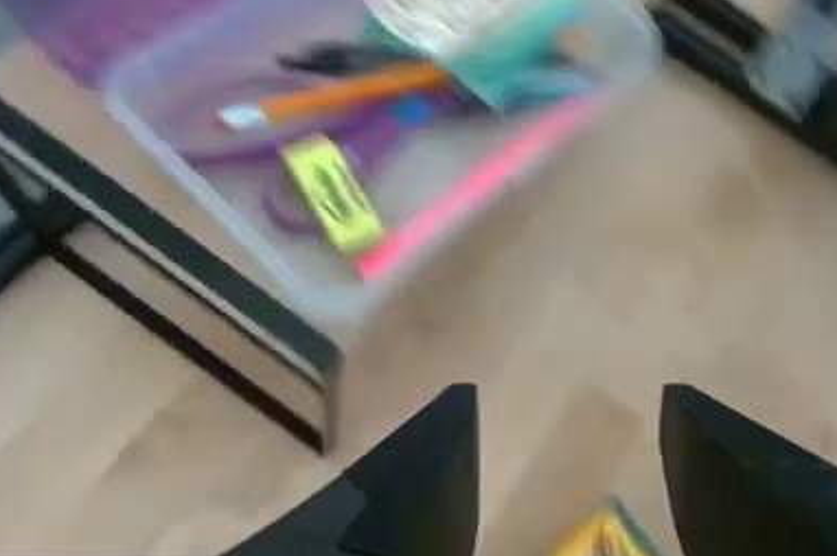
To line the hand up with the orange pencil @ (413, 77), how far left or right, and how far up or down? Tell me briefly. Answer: Roughly 5.3 centimetres left and 3.9 centimetres up.
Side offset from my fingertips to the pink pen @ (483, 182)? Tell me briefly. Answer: Probably 2.2 centimetres left.
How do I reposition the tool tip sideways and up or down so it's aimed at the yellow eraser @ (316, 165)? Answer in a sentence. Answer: Go 8.8 centimetres left and 0.8 centimetres up.
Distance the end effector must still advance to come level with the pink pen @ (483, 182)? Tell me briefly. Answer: Close to 21.1 centimetres.
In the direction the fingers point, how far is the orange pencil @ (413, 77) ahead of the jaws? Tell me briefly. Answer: About 22.9 centimetres along the axis.
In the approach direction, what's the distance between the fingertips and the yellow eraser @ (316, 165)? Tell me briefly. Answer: Around 18.7 centimetres forward.
